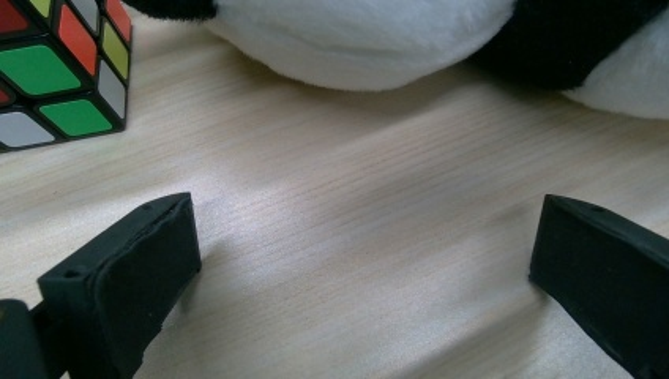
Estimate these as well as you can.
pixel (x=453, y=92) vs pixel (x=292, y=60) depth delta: 3.2cm
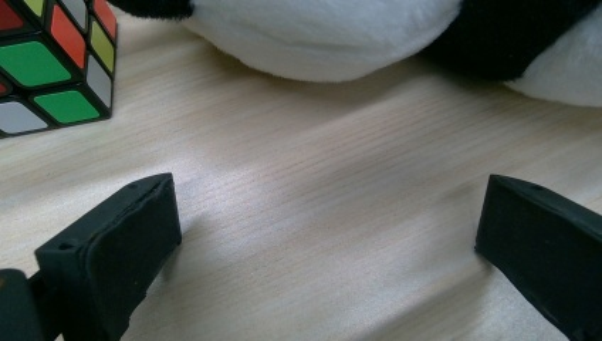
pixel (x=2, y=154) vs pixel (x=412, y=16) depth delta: 3.5cm
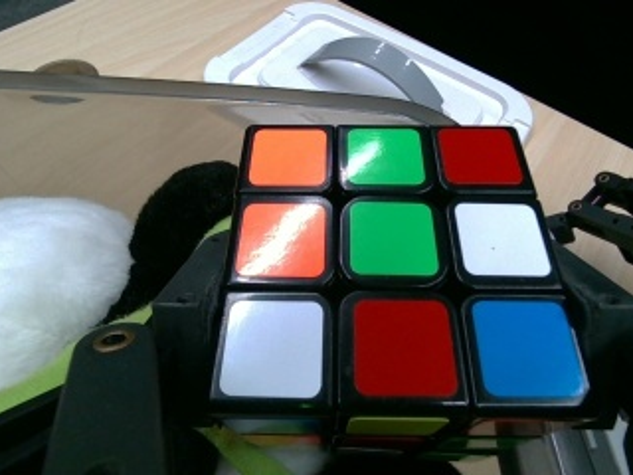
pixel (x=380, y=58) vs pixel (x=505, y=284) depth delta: 23.5cm
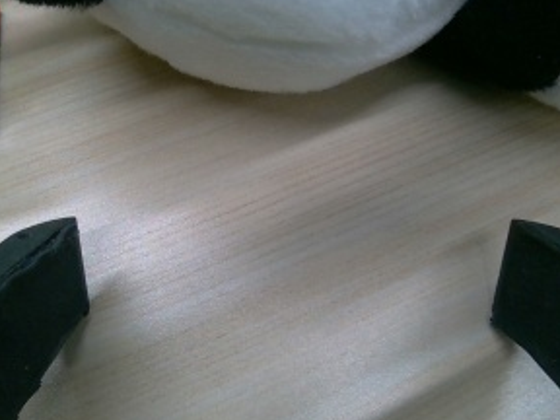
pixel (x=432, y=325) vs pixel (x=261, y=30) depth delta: 2.2cm
